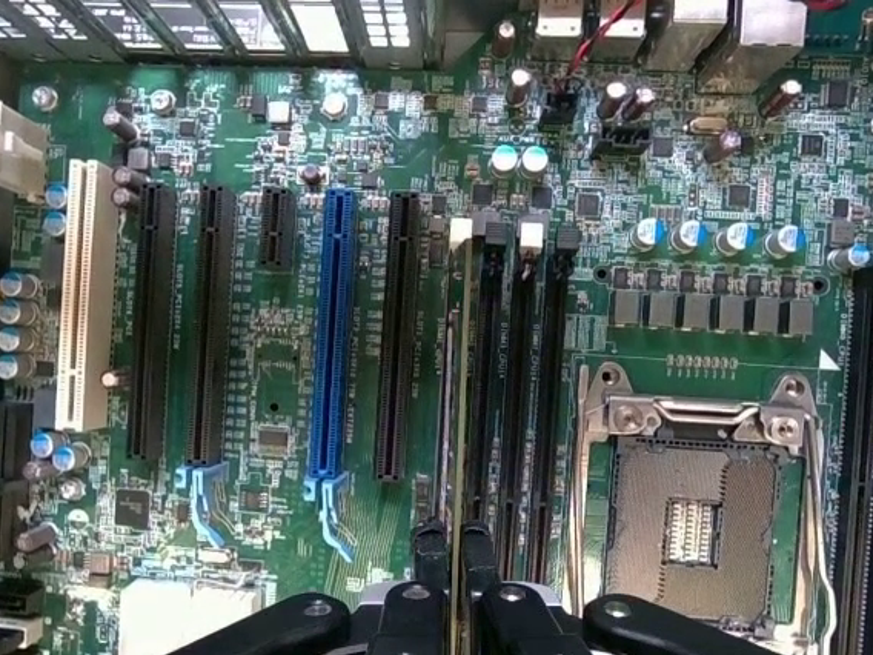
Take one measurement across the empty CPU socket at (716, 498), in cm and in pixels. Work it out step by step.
Real span ≈ 7.1 cm
Opposite edges: (573, 489), (803, 504)
Apparent span = sqrt((803 - 573)^2 + (504 - 489)^2) = 230 px
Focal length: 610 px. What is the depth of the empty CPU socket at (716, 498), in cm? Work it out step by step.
Distance = focal length * real span / apparent span = 610 * 7.1 / 230 = 18.8 cm
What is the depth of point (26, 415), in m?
0.203
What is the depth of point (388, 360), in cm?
19.1
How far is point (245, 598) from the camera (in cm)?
19.5
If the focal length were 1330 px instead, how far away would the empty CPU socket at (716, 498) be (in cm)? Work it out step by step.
Distance = focal length * real span / apparent span = 1330 * 7.1 / 230 = 41.1 cm
